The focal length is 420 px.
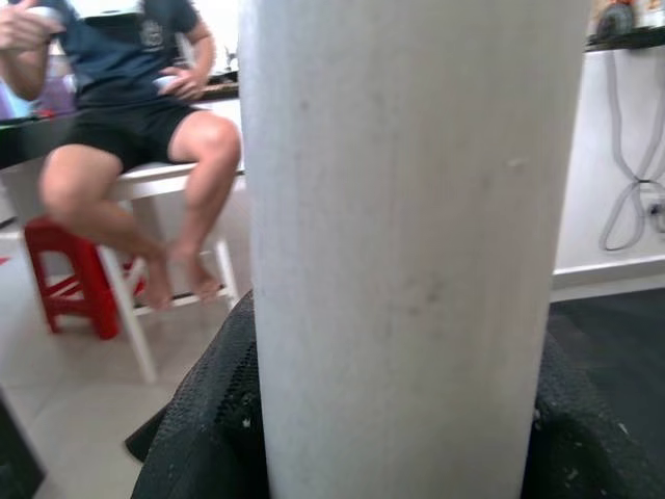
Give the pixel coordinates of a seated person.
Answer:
(136, 115)

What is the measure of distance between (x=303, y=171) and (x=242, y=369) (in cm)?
3.2

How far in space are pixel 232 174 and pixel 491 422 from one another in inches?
45.32

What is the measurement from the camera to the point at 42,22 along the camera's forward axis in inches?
37.08

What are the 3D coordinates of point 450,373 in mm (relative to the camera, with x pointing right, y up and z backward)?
(17, -19, -61)

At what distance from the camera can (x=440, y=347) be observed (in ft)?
0.197

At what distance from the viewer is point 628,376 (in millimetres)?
273

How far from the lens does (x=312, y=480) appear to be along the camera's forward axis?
0.192ft

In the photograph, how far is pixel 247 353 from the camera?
6.7 centimetres

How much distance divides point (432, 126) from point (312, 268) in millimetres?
25

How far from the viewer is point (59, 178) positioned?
0.952 meters

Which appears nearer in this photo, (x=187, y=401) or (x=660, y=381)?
(x=187, y=401)

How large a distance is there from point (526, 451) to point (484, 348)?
0.69 inches

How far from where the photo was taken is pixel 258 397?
0.062 metres

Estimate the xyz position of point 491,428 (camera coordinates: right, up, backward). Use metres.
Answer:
(0.023, -0.027, -0.061)

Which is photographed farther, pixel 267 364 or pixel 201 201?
pixel 201 201

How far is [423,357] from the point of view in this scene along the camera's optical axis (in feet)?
0.197
